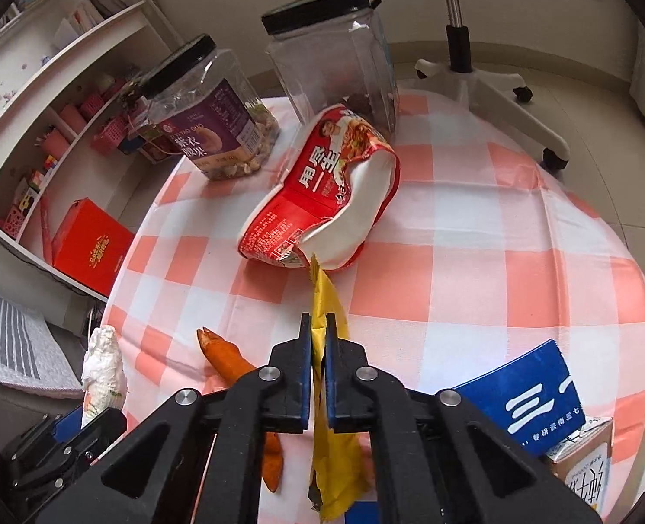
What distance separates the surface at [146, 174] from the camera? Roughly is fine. 44 in
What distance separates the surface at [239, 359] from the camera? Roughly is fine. 7 in
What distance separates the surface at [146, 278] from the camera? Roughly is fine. 11 in
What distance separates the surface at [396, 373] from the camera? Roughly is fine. 6 in
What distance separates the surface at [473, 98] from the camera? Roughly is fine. 17 in
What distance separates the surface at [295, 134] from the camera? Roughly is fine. 12 in
